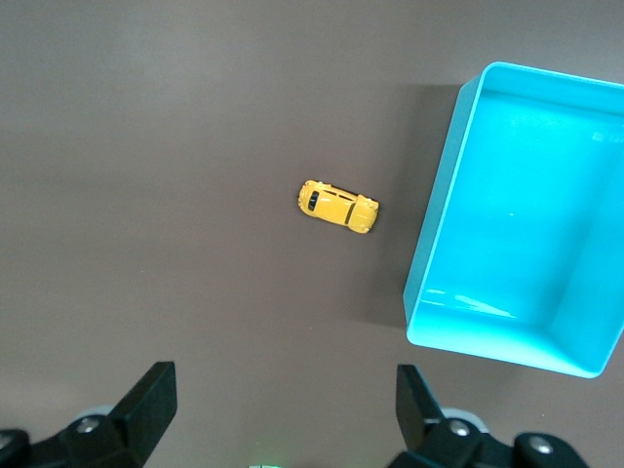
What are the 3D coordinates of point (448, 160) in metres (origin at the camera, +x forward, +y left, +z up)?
(0.430, -0.153, 0.086)

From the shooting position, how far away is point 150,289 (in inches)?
22.50

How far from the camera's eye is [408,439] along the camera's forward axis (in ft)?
0.41

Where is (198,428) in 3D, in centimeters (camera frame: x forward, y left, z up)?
(64.1, 19.8, -33.0)

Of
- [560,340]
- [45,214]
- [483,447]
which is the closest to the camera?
[483,447]

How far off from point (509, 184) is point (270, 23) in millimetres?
366

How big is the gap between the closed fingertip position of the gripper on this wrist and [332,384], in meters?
0.47

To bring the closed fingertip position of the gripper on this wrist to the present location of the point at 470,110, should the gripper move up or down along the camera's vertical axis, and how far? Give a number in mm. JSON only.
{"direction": "up", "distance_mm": 181}

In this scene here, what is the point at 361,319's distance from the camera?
0.56 metres

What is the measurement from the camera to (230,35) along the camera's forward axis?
1.527ft

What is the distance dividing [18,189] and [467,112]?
0.61 metres

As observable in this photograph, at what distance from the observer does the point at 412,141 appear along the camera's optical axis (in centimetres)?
48.7

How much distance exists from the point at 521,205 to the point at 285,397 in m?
0.46

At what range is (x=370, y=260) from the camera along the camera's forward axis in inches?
21.13

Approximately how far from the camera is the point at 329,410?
612 mm

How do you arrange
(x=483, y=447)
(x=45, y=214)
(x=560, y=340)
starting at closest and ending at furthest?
(x=483, y=447)
(x=560, y=340)
(x=45, y=214)

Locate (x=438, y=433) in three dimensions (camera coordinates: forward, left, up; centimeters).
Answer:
(10.2, -3.4, -5.4)

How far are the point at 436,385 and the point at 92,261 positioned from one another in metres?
0.56

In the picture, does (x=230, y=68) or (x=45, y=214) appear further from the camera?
(x=45, y=214)

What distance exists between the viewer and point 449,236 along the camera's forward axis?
51.8cm

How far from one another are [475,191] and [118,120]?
19.15 inches

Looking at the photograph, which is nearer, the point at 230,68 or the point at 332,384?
the point at 230,68

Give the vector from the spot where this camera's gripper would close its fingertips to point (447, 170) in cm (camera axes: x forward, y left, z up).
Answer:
(25.9, -16.0, 13.3)

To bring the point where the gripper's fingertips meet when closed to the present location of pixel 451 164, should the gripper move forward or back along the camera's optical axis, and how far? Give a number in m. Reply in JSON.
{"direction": "forward", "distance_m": 0.240}

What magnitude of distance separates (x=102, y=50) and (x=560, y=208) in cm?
63.0

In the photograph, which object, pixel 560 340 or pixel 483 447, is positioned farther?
pixel 560 340

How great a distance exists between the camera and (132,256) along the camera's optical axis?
21.98 inches
